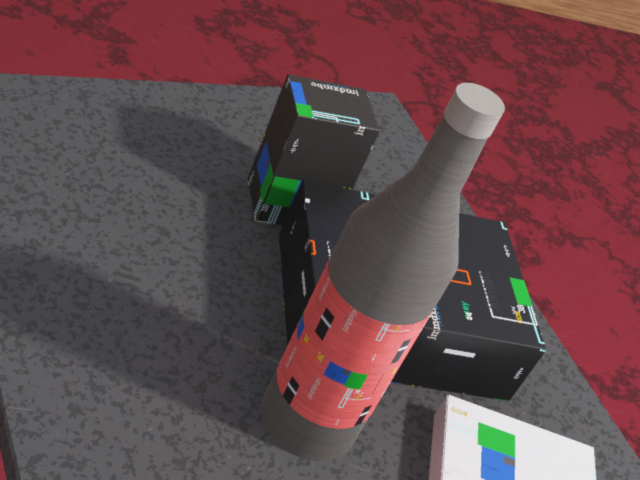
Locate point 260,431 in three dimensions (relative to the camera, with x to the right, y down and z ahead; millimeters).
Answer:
(-43, 139, 736)

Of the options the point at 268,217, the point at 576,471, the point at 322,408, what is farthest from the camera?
the point at 268,217

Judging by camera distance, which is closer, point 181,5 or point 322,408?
point 322,408

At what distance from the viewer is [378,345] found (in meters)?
0.65

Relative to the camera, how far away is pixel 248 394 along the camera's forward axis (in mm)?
757

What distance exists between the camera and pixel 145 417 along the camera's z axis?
0.71 meters

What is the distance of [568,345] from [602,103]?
4.276ft

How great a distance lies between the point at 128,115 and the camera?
37.61 inches

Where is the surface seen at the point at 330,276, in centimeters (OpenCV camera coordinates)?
(0.7, 2.3, 65.1)

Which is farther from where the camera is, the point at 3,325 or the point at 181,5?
the point at 181,5

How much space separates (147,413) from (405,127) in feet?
1.67

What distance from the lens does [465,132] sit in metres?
0.57

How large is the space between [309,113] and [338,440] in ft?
0.90

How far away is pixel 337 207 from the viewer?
2.775 ft

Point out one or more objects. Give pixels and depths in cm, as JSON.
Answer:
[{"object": "box", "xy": [310, 143], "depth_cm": 85.2}]

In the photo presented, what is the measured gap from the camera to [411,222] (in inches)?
23.83

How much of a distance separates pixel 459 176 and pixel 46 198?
1.291ft

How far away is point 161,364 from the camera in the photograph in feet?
2.46
